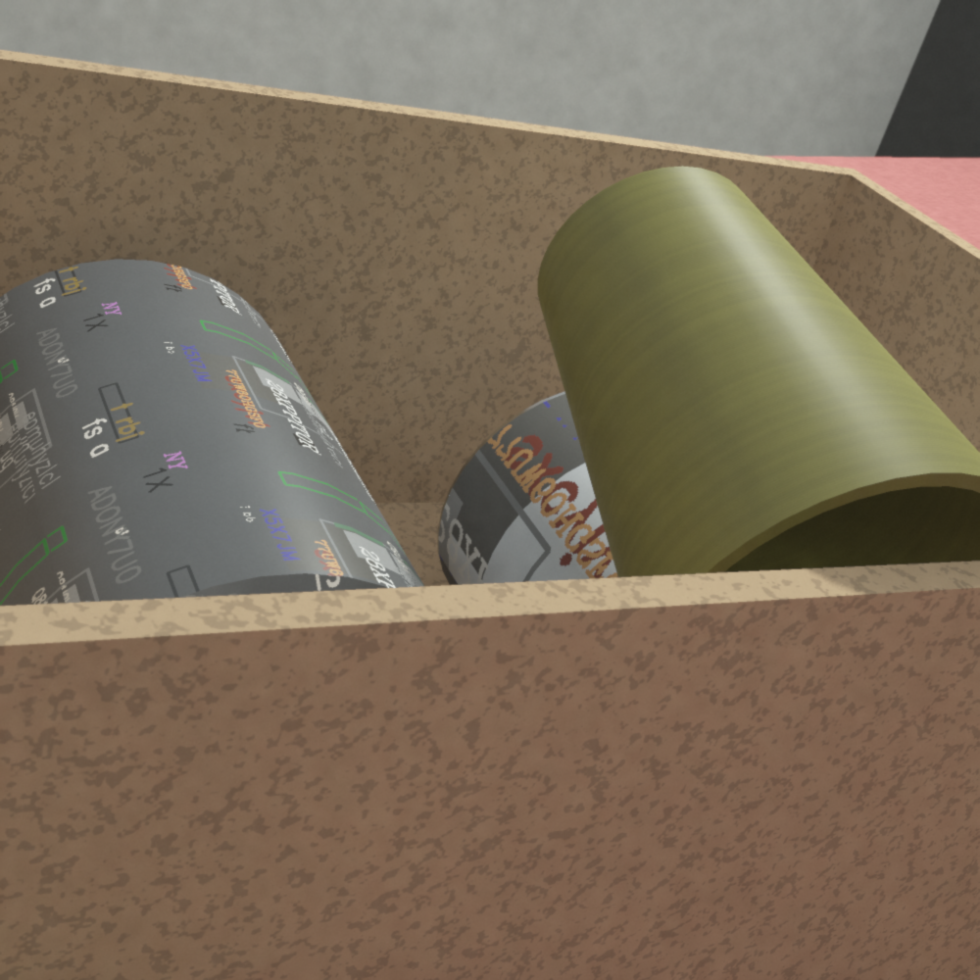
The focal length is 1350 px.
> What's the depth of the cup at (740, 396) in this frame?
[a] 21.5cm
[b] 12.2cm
[a]
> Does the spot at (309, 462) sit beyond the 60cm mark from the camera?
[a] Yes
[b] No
[b]
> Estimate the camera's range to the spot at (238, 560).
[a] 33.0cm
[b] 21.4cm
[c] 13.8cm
[b]
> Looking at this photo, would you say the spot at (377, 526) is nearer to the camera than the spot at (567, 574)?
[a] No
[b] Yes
[b]
